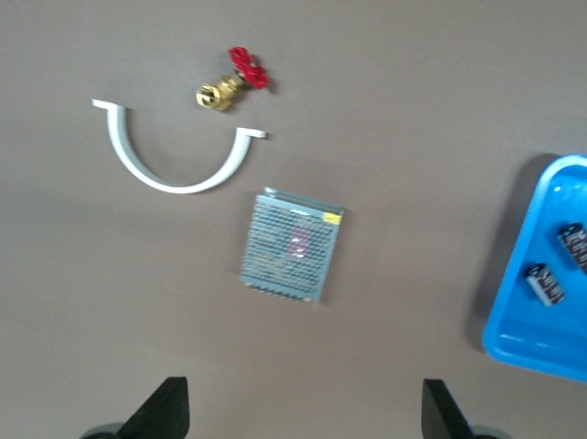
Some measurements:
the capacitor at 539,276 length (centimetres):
5
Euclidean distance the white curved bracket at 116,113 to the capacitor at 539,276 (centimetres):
54
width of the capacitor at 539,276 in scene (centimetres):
3
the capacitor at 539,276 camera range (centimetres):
47
